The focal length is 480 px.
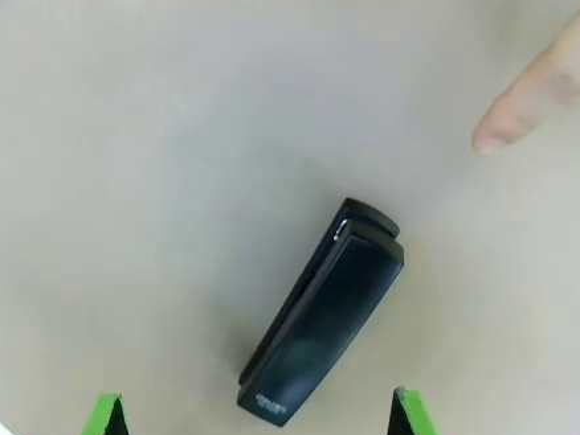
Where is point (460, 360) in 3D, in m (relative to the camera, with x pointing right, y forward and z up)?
(0.100, 0.258, -0.081)

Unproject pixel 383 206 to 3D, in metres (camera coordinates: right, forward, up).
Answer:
(0.049, 0.250, 0.006)

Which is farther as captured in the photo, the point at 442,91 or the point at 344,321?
the point at 442,91

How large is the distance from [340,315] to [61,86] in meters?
0.197

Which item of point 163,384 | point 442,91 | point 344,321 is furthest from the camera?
point 163,384

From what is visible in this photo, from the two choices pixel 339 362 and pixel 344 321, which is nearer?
pixel 344 321

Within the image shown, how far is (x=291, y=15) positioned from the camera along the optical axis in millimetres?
239

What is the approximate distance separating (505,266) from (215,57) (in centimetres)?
19.4

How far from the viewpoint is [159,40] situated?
0.797ft

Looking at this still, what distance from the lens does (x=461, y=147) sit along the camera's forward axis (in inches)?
9.62

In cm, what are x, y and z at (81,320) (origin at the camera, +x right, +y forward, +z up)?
(-12.4, 26.3, -6.1)

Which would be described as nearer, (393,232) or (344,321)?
(344,321)

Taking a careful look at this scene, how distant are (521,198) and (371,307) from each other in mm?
113

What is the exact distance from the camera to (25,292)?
10.34 inches

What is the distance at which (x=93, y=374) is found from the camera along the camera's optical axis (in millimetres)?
268

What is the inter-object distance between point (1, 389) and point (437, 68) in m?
0.339

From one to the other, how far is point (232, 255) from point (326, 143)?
0.078m

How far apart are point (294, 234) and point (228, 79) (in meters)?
0.089

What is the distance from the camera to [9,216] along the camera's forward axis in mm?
257

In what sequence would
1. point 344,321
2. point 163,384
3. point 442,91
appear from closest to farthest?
point 344,321, point 442,91, point 163,384

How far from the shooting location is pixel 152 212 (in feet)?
0.834

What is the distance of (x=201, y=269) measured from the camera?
0.842ft

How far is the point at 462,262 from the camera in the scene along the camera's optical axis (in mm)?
251
